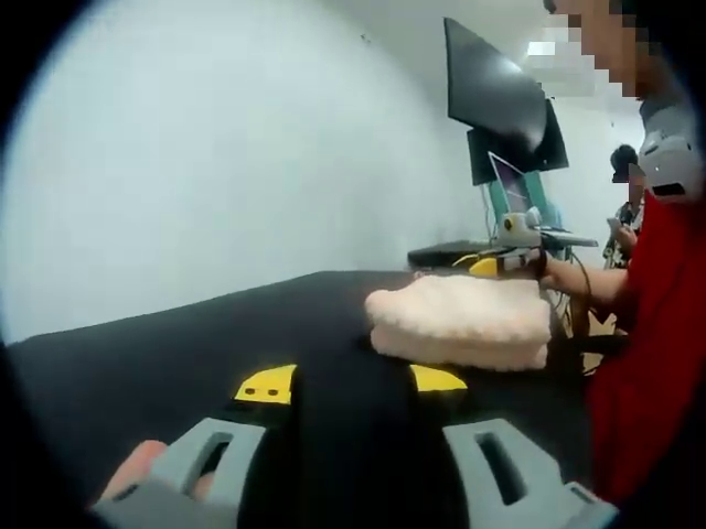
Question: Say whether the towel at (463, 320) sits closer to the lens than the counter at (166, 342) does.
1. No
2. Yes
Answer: 2.

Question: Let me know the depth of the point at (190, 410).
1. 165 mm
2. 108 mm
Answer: 2.

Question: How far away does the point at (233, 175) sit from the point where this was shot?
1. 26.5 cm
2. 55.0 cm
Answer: 2.

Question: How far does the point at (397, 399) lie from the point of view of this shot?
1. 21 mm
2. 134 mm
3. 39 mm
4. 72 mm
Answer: 2.

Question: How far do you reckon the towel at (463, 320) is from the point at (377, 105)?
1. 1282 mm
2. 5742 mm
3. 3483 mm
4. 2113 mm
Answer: 1.

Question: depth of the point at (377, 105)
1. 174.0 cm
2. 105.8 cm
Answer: 2.

